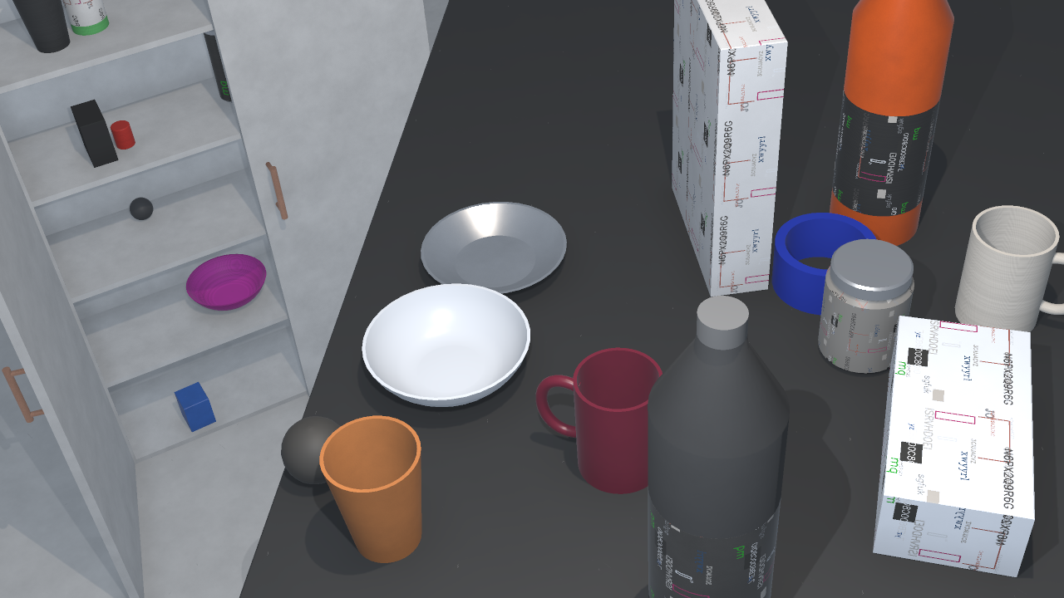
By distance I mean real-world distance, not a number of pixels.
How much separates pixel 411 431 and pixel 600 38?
77.2cm

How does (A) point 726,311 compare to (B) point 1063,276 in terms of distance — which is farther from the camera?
(B) point 1063,276

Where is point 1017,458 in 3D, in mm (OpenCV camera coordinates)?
(365, 120, 955)

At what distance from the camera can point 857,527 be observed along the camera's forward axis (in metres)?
1.00

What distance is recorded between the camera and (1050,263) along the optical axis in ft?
3.62

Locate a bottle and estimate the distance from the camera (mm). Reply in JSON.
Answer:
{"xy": [715, 463], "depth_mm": 766}

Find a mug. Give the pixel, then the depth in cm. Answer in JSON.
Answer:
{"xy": [606, 429], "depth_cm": 99.5}

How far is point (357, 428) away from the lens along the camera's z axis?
38.92 inches

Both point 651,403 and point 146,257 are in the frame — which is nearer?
point 651,403

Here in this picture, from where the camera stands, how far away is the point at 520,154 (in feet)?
4.64

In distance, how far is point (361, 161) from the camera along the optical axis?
7.148 ft

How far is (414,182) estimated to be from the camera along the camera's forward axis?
4.552 feet

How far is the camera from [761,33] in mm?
1052

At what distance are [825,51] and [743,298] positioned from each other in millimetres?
464

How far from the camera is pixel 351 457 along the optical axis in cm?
99.8

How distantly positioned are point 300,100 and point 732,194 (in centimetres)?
109.2

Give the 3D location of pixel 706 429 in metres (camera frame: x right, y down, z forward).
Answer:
(0.105, 0.078, 0.760)

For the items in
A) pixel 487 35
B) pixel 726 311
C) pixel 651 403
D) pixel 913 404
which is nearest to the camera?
pixel 726 311

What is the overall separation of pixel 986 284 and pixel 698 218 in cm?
27.0
